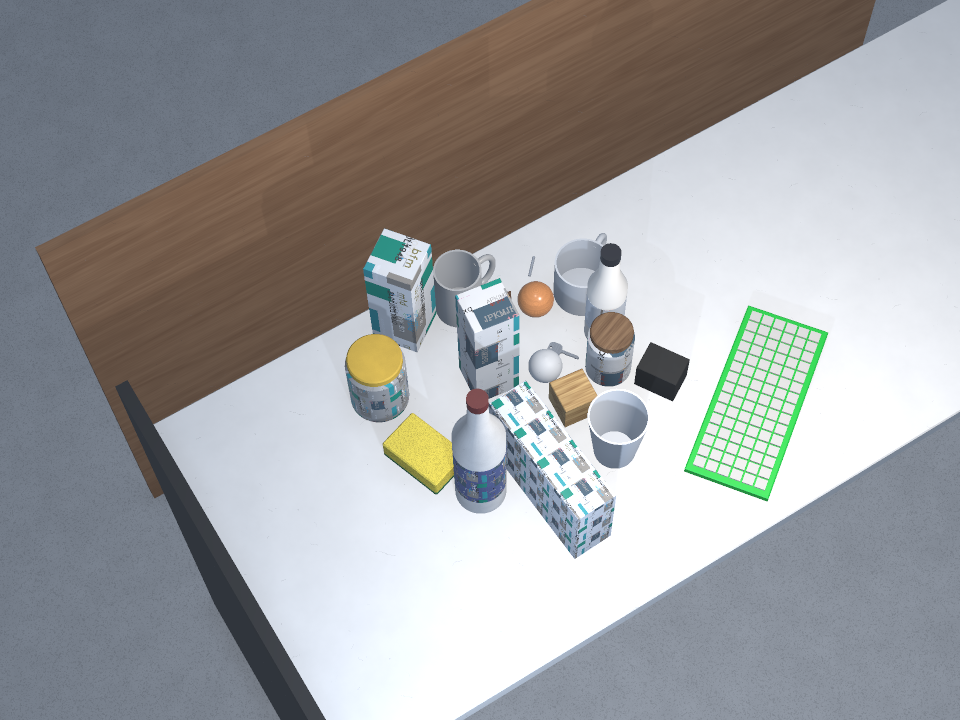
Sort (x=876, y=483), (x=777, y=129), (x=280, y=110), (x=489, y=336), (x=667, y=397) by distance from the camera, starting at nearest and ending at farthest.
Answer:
(x=489, y=336) < (x=667, y=397) < (x=777, y=129) < (x=876, y=483) < (x=280, y=110)

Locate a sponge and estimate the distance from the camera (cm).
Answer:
[421,453], 247.1 cm

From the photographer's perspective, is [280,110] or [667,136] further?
[280,110]

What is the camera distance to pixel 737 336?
2582 millimetres

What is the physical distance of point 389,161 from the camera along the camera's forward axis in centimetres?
285.3

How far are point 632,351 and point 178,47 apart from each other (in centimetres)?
180.5

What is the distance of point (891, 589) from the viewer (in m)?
3.227

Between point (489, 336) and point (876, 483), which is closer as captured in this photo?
point (489, 336)

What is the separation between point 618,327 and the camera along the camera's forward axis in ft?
8.108

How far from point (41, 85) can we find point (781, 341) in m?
2.021

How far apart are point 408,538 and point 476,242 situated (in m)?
0.940

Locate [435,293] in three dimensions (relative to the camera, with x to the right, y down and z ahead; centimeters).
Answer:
(-6.8, -10.2, 256.9)

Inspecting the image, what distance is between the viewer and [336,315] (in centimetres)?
316.7

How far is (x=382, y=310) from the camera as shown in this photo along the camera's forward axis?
2.517 meters

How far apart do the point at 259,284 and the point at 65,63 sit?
47.99 inches

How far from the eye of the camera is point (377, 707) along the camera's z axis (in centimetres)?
233.0

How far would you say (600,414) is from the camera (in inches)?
97.13

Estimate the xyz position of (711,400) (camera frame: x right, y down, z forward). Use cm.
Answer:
(35.0, 6.1, 253.2)
